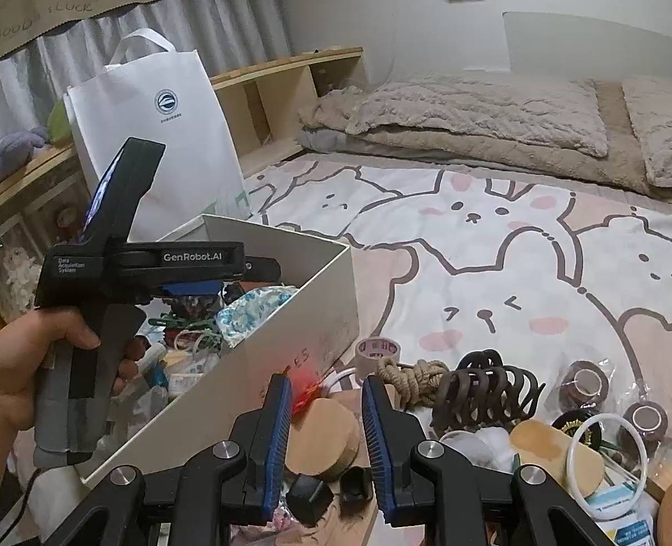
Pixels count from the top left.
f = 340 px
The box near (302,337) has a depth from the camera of 29.6 centimeters.
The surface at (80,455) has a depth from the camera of 14.0 centimeters.
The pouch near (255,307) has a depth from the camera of 34.1 centimeters.
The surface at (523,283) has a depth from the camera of 38.7 centimeters.
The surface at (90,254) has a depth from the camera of 15.0 centimeters.
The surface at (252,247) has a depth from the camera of 43.7 centimeters.
